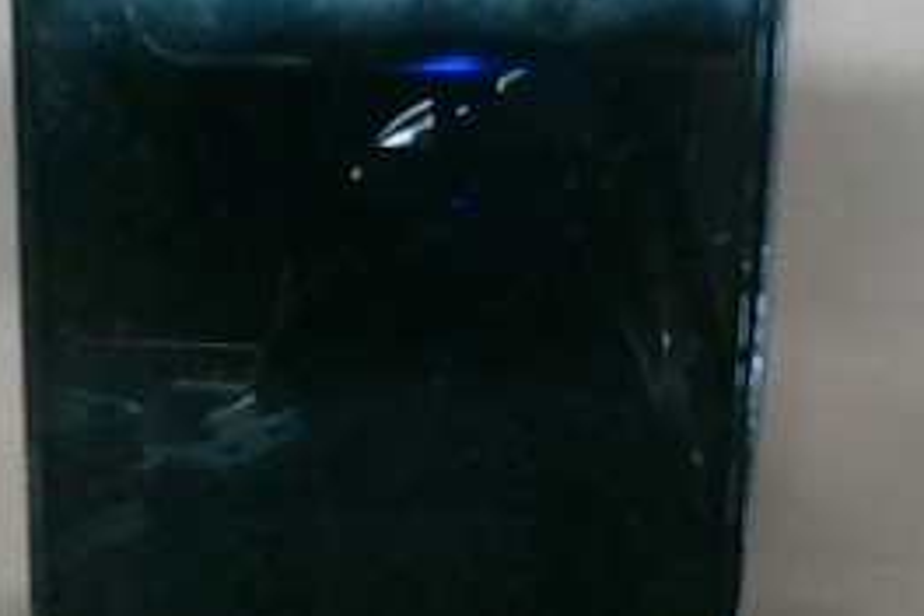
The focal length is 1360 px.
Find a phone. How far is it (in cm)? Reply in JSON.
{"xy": [397, 131], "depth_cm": 12.6}
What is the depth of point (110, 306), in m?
0.13
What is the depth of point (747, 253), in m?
0.13
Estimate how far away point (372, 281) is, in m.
0.13
